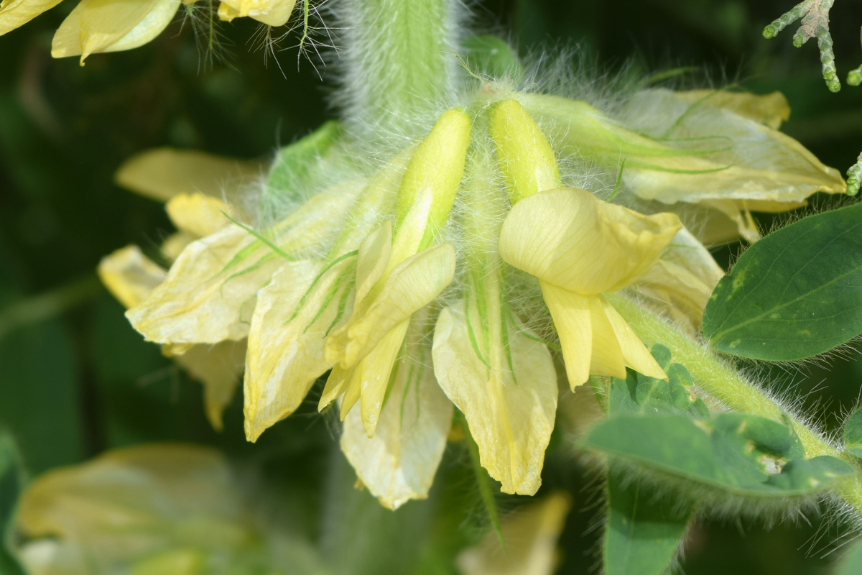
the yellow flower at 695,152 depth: 105 millimeters
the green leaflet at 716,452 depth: 86 millimeters
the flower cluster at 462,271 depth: 101 millimeters
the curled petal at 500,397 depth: 96 millimeters
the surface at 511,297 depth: 100 millimeters
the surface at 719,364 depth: 98 millimeters
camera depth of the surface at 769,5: 152 millimeters
